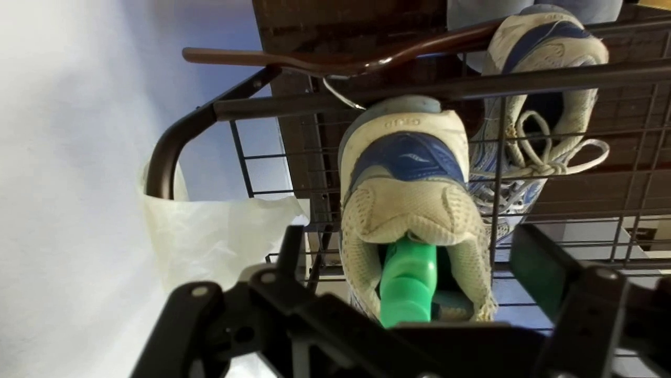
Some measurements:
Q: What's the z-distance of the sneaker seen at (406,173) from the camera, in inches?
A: about 7.4 inches
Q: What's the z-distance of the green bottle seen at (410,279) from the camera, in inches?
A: about 7.1 inches
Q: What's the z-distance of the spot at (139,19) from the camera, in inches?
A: about 25.8 inches
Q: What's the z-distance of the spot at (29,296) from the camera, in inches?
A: about 17.7 inches
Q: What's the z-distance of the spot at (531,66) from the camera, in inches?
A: about 12.4 inches
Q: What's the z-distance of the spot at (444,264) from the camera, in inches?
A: about 9.0 inches
